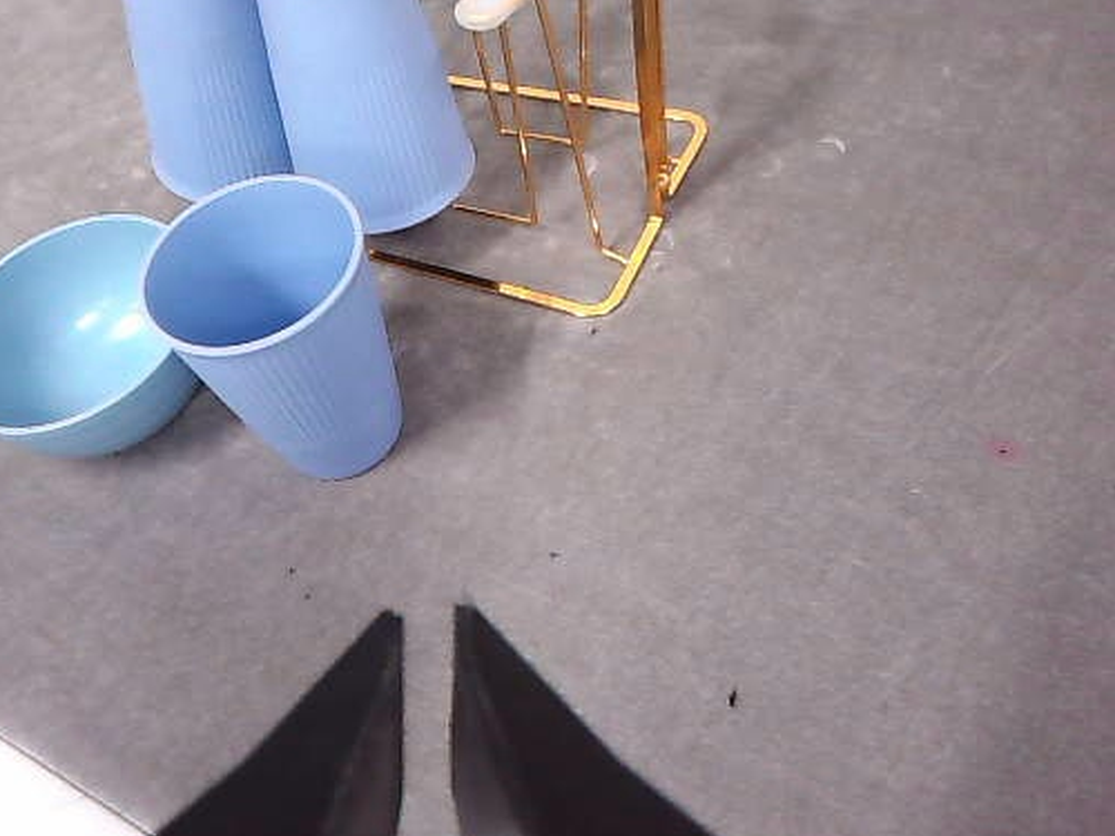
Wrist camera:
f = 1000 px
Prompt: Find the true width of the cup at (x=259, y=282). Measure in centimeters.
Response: approximately 7.2 centimeters

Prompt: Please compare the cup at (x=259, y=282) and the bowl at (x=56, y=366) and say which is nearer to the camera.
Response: the cup

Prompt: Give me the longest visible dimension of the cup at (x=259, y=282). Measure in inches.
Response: approximately 4.6 inches

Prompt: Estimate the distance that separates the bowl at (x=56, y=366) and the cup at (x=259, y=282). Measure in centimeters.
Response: approximately 14.2 centimeters

